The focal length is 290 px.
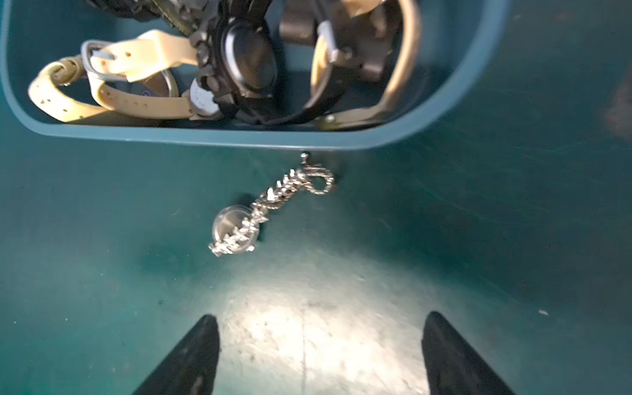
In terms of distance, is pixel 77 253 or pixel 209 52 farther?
pixel 77 253

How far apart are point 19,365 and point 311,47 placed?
1.048 ft

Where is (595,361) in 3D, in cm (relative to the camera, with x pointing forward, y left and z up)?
(13.6, -12.4, -6.7)

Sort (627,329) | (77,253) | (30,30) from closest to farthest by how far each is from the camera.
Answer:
(627,329), (30,30), (77,253)

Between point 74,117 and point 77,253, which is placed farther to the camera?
point 77,253

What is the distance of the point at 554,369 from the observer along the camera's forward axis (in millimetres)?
140

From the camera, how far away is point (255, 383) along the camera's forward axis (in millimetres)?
181

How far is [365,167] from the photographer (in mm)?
162

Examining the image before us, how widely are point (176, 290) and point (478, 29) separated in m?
0.21

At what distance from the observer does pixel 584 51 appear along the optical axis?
0.439 ft

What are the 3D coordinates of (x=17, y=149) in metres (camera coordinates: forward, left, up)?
(0.242, 0.256, 0.039)

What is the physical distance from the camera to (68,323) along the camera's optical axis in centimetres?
22.3

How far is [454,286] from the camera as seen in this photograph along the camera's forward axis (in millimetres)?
151

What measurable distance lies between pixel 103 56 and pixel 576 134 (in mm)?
226

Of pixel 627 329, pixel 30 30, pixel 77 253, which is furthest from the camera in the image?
pixel 77 253

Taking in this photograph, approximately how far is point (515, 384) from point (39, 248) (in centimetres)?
33.1

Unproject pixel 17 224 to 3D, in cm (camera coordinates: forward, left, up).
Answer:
(24.1, 24.9, -2.0)

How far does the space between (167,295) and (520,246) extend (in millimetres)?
209

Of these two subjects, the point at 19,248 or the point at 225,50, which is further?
the point at 19,248

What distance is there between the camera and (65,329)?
0.22 m

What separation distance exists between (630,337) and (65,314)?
34.0 cm

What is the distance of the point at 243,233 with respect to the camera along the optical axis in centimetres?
16.5

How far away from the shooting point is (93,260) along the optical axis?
217mm
